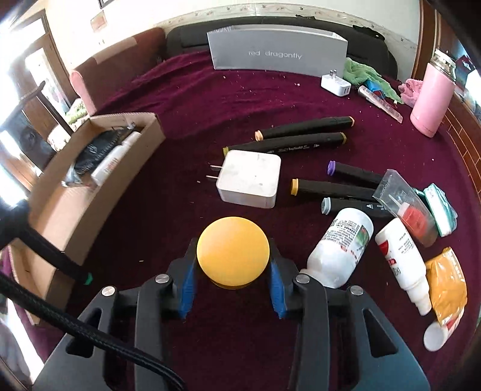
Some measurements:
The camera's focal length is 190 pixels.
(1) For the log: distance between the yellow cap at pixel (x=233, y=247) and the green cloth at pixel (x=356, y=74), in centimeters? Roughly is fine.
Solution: 46 centimeters.
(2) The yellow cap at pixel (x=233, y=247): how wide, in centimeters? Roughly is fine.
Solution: 4 centimeters.
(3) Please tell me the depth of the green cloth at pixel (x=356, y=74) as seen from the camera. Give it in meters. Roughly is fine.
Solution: 0.28 meters.
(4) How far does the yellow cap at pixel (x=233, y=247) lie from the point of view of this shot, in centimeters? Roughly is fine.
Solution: 10 centimeters.
